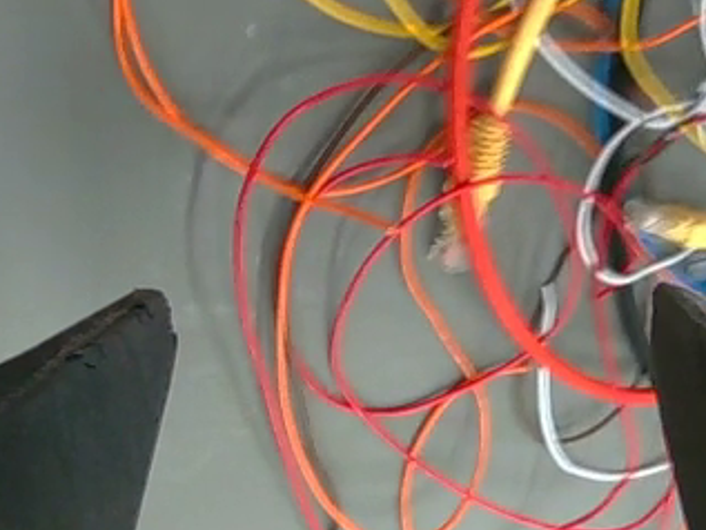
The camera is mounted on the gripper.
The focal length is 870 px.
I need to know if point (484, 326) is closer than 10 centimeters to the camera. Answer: no
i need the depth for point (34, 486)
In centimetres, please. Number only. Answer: 10.0
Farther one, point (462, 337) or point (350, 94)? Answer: point (462, 337)
